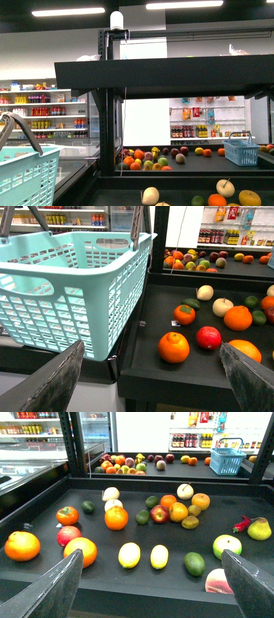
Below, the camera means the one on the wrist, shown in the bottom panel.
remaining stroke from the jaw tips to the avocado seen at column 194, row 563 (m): 0.286
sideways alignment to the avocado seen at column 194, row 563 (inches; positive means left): -6.2
